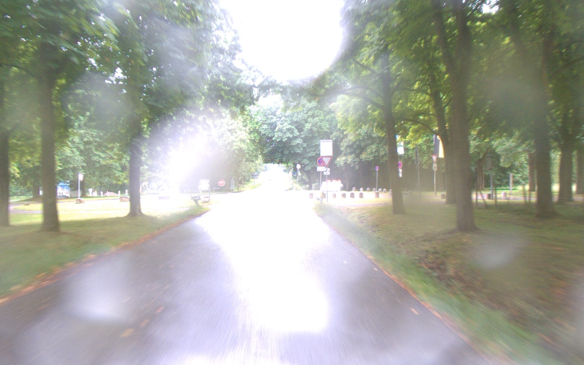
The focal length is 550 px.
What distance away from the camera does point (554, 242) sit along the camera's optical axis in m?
13.1

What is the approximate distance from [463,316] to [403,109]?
105 ft

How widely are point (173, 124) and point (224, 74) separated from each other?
487 centimetres

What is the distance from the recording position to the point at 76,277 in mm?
8826

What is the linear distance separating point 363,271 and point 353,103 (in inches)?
899

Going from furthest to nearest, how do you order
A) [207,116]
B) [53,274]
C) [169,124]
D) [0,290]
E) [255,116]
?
[255,116] > [169,124] > [207,116] > [53,274] > [0,290]

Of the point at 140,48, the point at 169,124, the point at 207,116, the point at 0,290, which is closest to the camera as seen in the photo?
the point at 0,290

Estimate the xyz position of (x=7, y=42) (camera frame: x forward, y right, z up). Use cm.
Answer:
(1525, -793, 372)

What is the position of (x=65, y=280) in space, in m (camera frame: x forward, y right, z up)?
(8.64, -3.56, -1.47)

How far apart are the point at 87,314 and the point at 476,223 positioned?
52.3 feet

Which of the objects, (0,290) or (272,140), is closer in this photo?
(0,290)

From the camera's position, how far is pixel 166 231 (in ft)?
56.4

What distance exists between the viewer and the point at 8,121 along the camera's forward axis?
62.4 ft

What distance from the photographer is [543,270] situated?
10091 millimetres

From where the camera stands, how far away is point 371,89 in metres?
25.6

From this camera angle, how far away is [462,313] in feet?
21.9

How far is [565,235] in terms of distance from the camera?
14682 mm

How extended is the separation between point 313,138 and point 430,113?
40.7 meters

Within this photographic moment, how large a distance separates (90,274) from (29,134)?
19.8 metres

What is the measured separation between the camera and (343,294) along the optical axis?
734 centimetres

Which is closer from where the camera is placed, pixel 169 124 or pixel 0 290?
pixel 0 290

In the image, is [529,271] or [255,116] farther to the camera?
[255,116]

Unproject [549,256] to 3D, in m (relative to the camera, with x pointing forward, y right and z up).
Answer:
(11.21, 5.31, -1.45)
